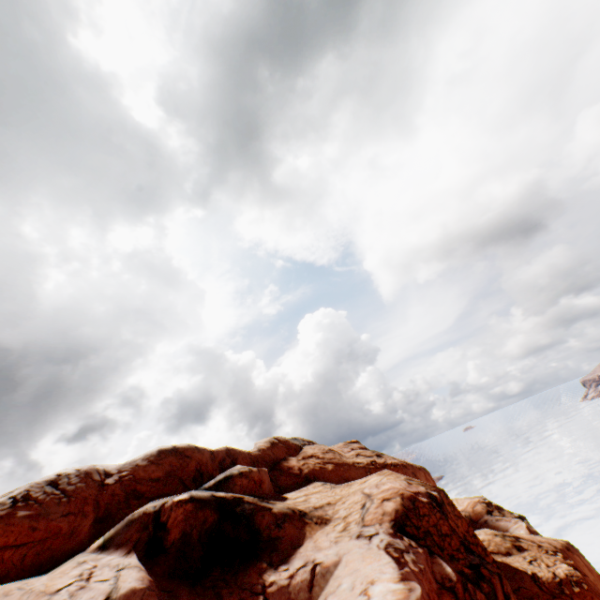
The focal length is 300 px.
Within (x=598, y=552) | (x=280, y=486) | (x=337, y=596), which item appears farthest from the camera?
(x=598, y=552)

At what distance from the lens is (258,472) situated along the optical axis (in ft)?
79.0

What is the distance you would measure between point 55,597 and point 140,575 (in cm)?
295

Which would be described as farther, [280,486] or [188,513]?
[280,486]

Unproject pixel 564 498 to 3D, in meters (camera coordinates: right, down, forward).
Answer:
(62.90, 47.09, 71.25)

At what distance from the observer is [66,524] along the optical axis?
1803cm

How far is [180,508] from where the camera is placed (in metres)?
16.7

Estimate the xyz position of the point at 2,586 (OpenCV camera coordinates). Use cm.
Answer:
(-1271, 1223, 1281)

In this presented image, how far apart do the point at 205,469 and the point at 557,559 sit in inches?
1026

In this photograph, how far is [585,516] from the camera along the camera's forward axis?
5984 centimetres

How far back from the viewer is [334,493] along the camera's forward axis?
74.2 ft

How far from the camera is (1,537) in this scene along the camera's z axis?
52.4ft

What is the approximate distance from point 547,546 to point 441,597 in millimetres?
18567

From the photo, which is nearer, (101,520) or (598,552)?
(101,520)

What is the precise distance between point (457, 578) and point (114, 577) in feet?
49.8

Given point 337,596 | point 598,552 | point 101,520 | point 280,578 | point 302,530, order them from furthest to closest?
point 598,552 > point 101,520 > point 302,530 > point 280,578 > point 337,596

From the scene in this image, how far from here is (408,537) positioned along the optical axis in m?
15.7

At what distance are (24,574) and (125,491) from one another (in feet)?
17.8

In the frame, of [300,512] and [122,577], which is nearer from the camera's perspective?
[122,577]

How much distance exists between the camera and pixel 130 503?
20.2 metres

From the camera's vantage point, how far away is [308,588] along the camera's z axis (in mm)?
13672

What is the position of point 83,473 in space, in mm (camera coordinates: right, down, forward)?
(-15284, 12300, 21219)

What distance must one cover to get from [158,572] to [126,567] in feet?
5.47
